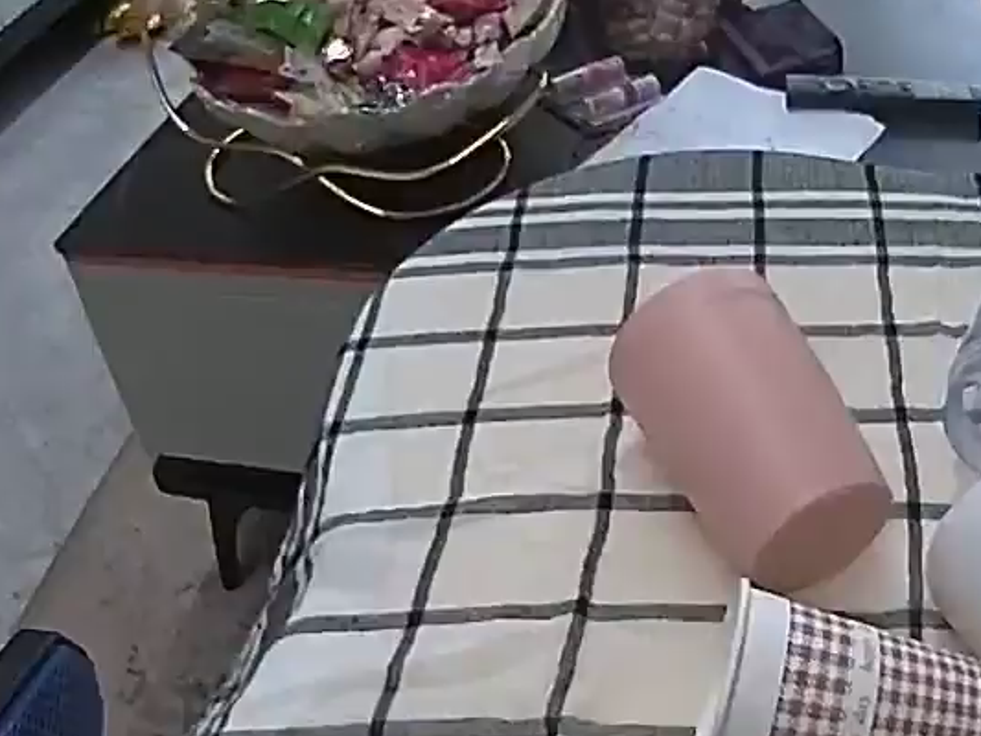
> The checked paper cup at (830, 718) remains still. In the picture, must the pink cup at (718, 376) travel down or up to get to it?
down
> With the gripper camera view in mind, would the pink cup at (718, 376) be wider than 2 inches?
yep
